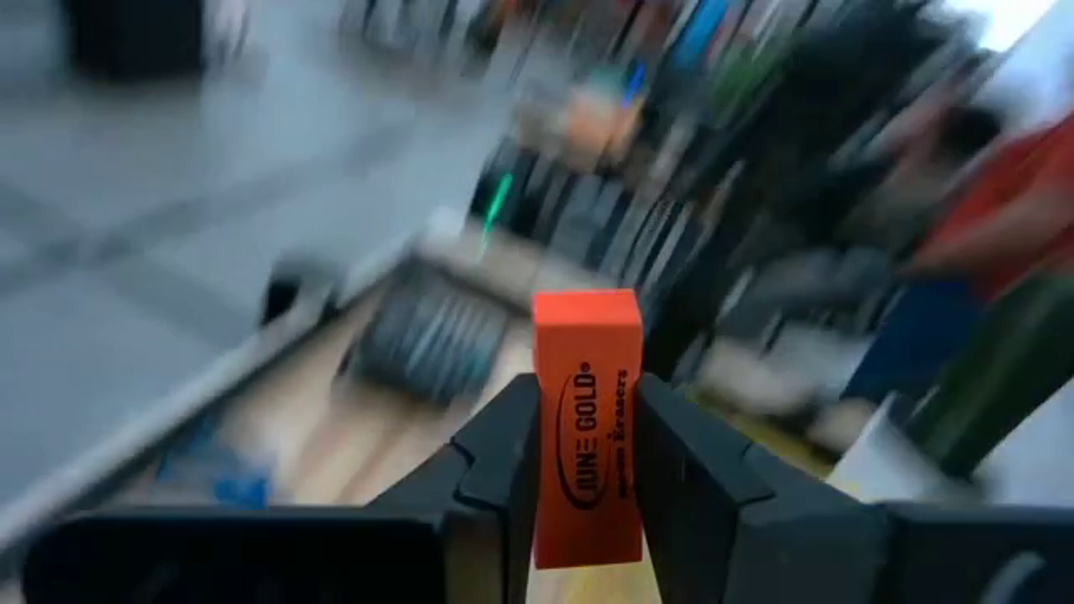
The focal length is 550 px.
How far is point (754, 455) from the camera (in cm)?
7.2
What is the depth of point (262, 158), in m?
2.863
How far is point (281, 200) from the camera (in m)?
2.584
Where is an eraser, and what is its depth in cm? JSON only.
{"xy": [586, 418], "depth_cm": 10.0}
